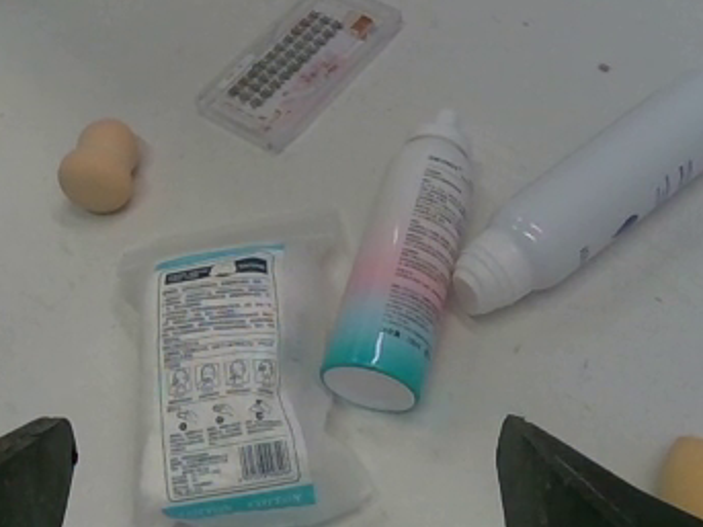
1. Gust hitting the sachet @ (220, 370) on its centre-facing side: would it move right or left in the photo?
Left.
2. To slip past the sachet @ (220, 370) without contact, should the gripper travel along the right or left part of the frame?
Right.
